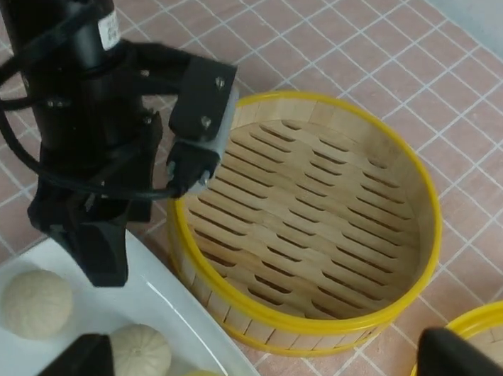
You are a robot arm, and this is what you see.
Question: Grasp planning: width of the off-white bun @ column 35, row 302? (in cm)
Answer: ~5.1cm

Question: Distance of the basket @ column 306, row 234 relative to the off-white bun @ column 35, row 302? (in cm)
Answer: ~22.8cm

